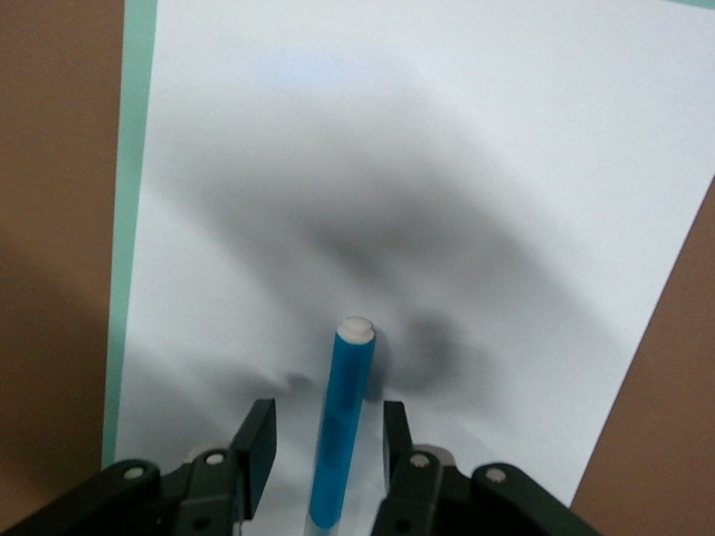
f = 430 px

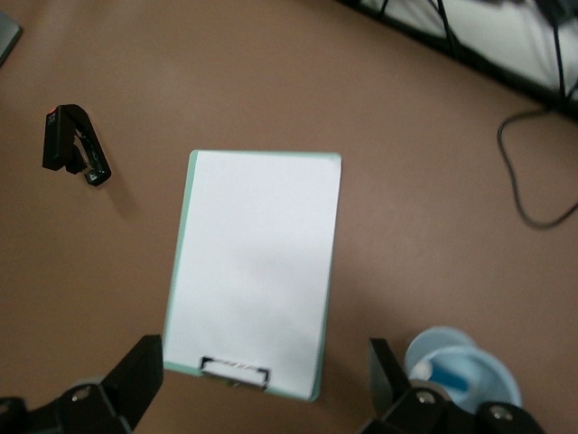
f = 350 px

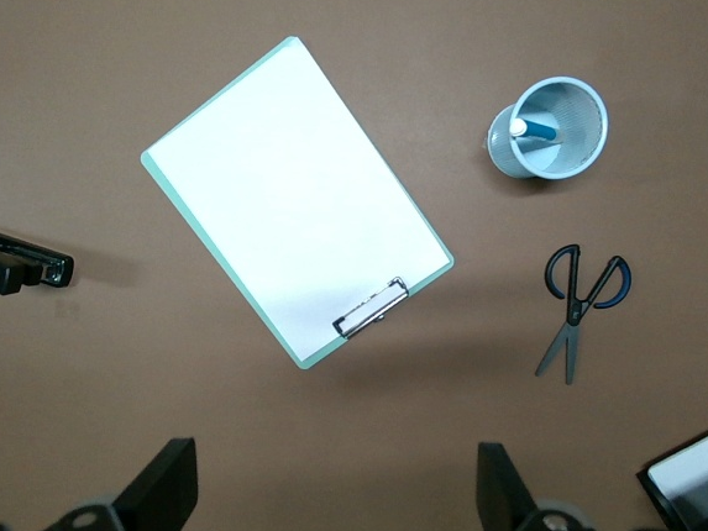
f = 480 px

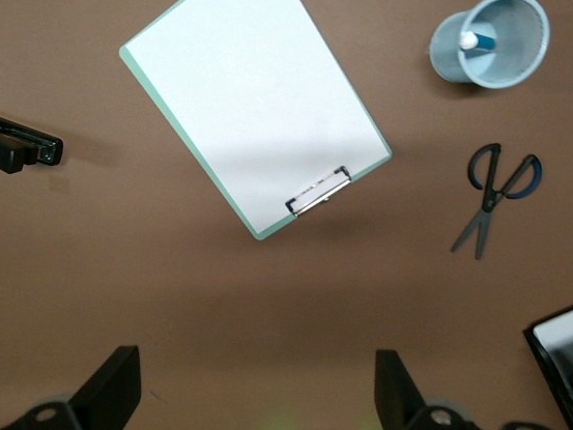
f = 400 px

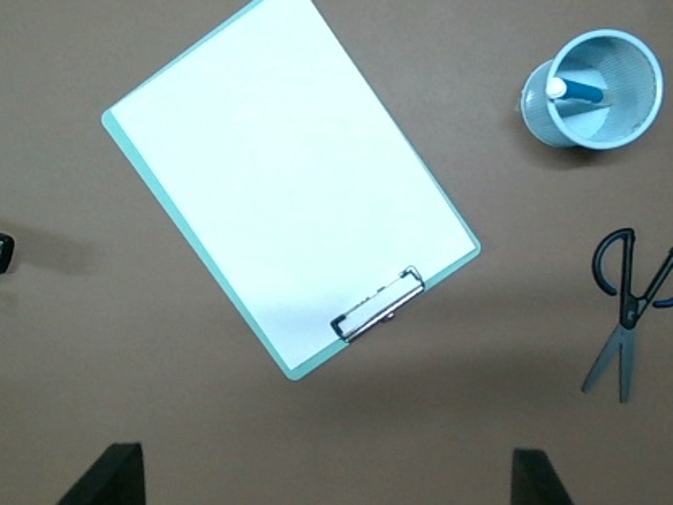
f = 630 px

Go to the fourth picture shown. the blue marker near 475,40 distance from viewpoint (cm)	37.9
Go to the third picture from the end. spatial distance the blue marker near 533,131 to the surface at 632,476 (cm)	43.3
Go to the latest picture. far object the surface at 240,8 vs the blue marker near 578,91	surface at 240,8
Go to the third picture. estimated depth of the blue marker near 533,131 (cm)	44.8
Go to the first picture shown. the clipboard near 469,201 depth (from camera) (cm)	16.4
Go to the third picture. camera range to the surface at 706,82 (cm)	50.4
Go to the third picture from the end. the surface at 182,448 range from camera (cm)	14.0
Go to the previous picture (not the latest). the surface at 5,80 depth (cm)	51.7
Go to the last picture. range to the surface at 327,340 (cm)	59.4
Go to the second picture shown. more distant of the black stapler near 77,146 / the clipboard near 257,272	black stapler
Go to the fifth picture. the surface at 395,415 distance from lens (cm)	60.0
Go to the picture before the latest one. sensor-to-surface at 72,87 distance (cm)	51.8
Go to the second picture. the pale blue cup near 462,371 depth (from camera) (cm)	36.1
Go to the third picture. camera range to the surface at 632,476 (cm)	55.7
